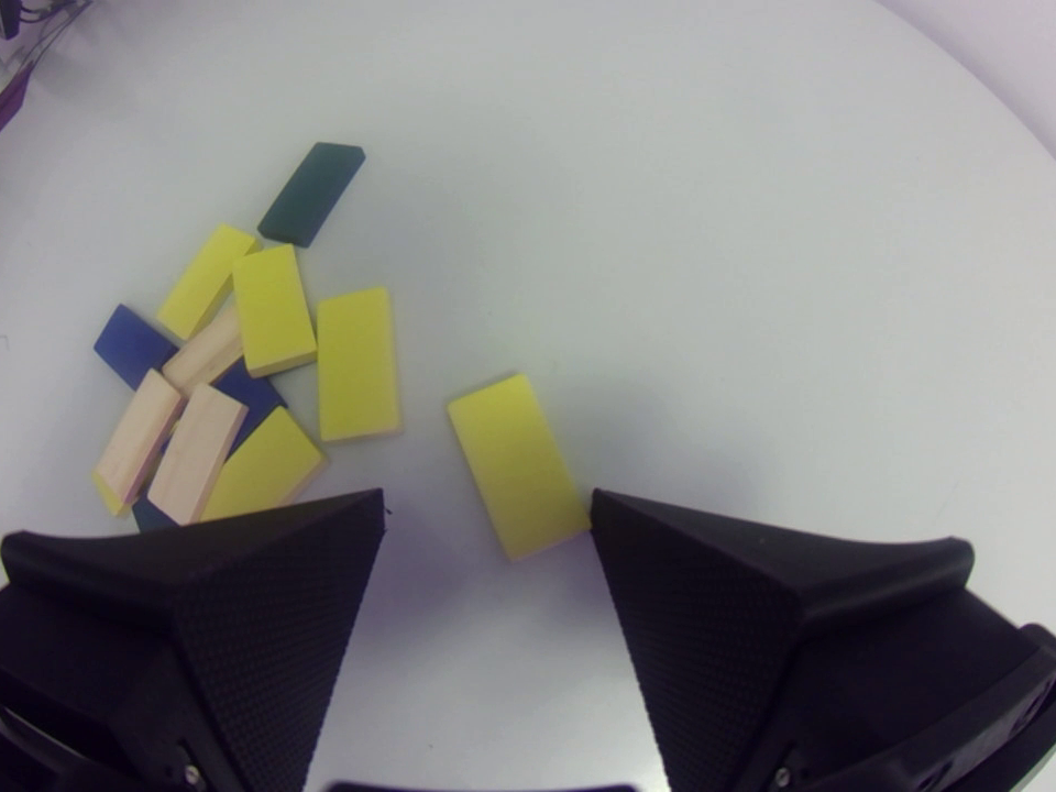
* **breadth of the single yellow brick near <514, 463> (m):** 0.02
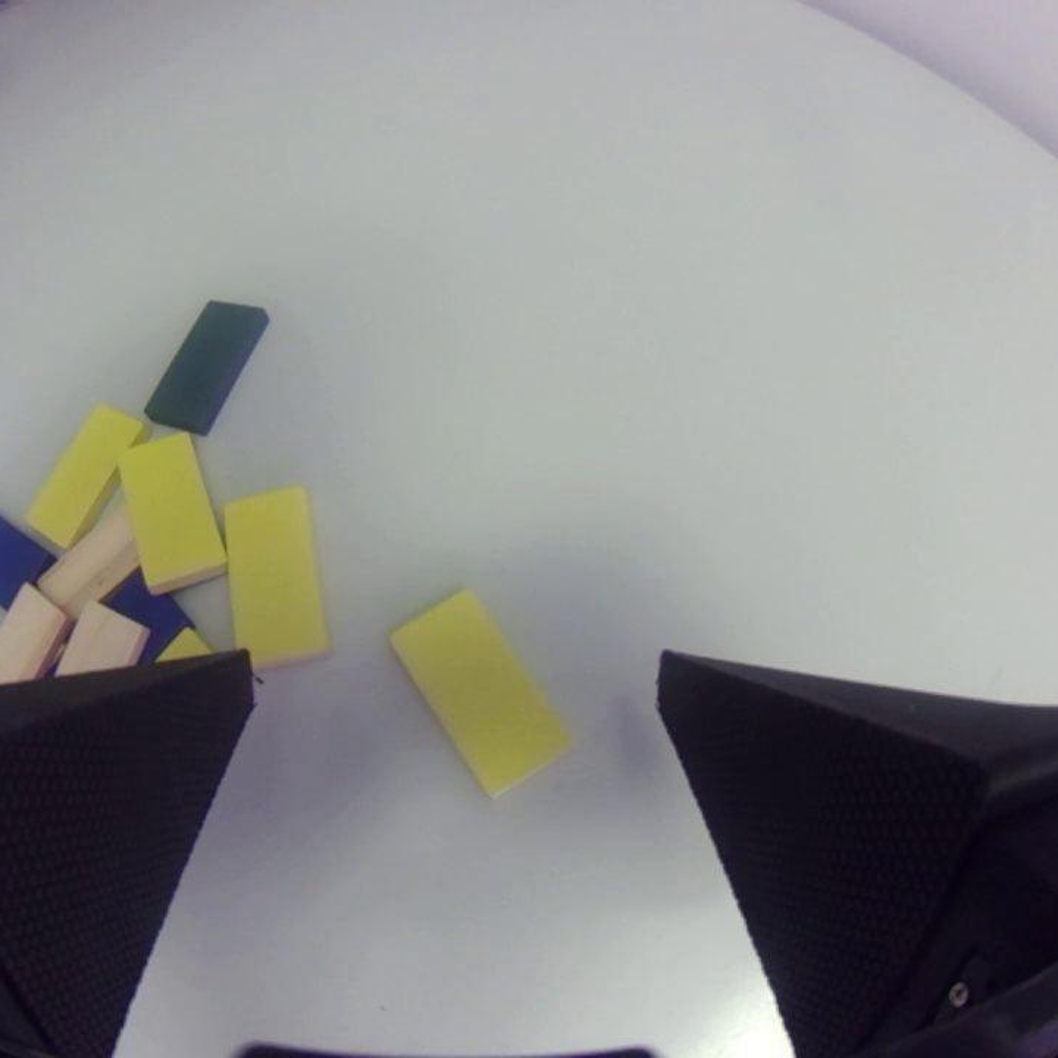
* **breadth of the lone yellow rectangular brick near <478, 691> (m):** 0.02
